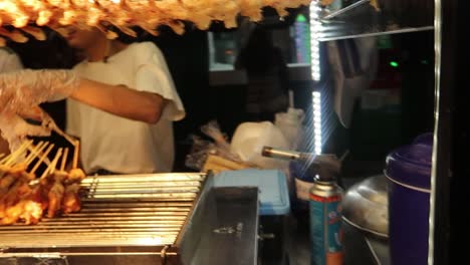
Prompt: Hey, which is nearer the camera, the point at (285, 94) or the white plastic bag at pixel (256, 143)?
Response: the white plastic bag at pixel (256, 143)

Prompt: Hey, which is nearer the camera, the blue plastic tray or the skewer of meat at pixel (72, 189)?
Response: the skewer of meat

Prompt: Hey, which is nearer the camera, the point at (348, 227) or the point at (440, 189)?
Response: the point at (440, 189)

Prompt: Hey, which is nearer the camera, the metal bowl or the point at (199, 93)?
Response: the metal bowl

